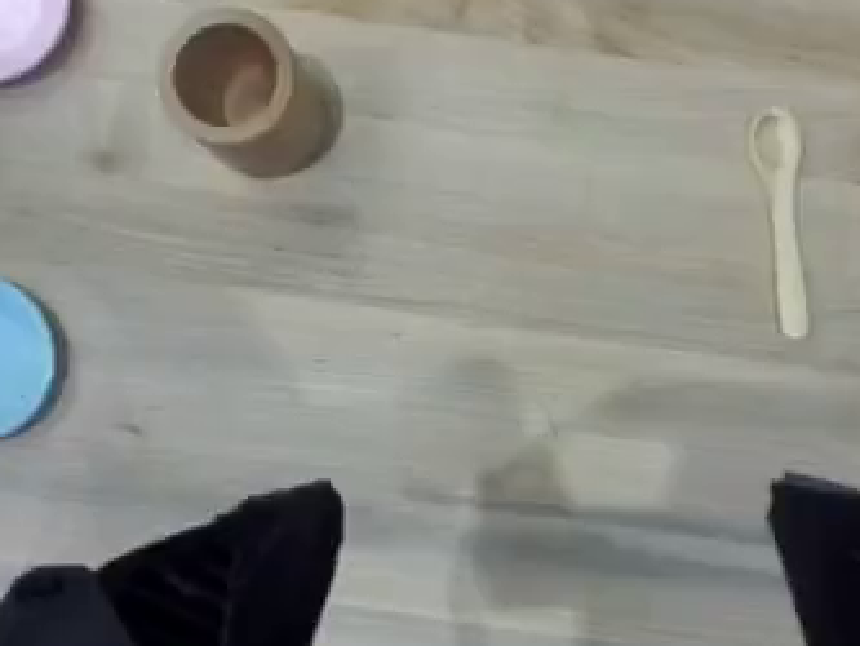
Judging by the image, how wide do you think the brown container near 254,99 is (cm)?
Best guess: 5.4 cm.
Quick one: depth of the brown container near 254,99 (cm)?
44.0 cm, roughly.
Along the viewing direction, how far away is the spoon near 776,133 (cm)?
The spoon near 776,133 sits about 45.8 cm away.
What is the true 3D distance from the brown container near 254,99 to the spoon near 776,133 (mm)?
My estimate is 248 mm.
